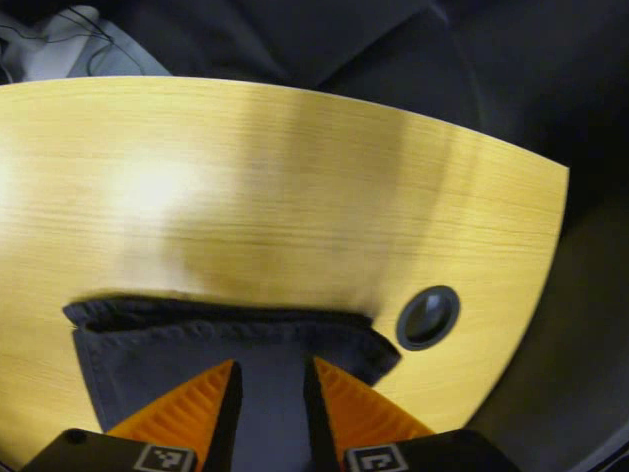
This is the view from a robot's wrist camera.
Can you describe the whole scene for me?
A gripper with two orange and black fingers is held over a piece of dark folded cloth on a light, wood-grained surface. A round black-rimmed fitting is set in the surface to the right of the cloth. The area beyond the surface is mostly dark, with some thin cables at the top left.
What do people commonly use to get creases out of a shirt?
A clothes iron
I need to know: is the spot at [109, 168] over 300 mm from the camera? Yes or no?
no
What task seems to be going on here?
The gripper seems to be handling or folding a piece of dark cloth.
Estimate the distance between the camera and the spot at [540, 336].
249 mm
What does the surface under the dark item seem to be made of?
It seems to be made of light wood or a wood-grain laminate.
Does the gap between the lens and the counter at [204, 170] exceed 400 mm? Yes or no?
no
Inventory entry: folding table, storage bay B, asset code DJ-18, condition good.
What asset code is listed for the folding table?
DJ-18
